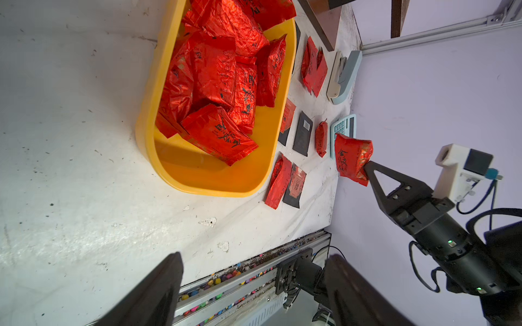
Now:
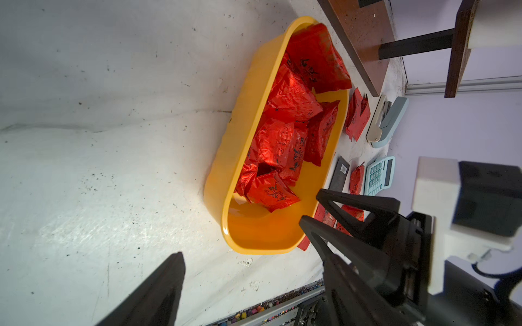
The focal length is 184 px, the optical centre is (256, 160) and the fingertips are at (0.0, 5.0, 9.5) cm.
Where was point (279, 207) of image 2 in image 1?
[237, 158]
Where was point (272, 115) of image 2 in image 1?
[209, 41]
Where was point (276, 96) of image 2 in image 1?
[209, 18]
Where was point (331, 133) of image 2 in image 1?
[281, 71]
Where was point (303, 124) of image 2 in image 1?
[250, 60]
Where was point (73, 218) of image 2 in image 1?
out of view
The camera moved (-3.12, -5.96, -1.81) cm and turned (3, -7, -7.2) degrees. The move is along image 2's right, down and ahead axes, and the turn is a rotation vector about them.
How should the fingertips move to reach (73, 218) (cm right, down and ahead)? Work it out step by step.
Same point in image 1: out of view, so can't triangulate
Depth by eye ≈ 14.5 cm
Right of the camera ≈ -14.5 cm
Down from the camera ≈ 4.3 cm
From the fingertips = (right, down, depth) - fingertips = (-14.5, 4.3, 14.5) - (0.0, 5.0, 9.5) = (-14.5, -0.7, 5.0) cm
Is that point where the fingertips would close? no
